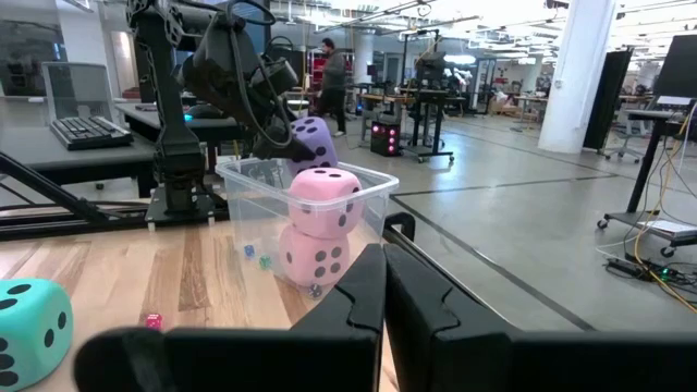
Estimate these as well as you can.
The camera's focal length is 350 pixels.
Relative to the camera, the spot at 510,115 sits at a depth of 651.8 centimetres.
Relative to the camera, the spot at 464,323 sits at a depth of 6.0 centimetres.
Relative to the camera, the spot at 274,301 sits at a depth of 48.4 centimetres.
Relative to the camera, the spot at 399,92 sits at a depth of 516.2 centimetres.
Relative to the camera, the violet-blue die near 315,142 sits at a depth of 54.5 centimetres.
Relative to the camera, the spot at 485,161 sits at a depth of 512.4 centimetres.
